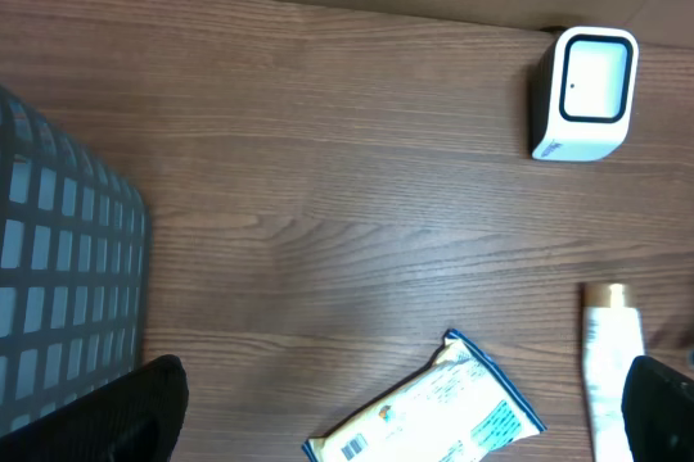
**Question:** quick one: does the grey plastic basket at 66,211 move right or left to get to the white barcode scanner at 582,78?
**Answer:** right

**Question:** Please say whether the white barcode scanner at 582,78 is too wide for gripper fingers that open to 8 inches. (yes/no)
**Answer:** no

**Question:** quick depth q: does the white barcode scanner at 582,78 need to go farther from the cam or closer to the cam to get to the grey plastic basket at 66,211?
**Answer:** closer

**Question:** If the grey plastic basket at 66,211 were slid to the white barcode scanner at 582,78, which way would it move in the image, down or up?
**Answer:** up

